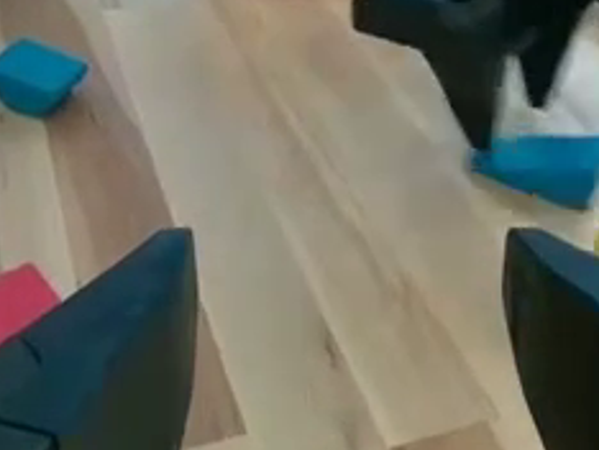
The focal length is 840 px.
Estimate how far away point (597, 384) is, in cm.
8.1
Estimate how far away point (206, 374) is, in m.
0.29
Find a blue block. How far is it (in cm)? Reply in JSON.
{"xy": [37, 75], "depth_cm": 38.7}
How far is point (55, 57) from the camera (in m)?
0.40
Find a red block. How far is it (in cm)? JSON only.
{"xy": [14, 297], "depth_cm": 28.4}
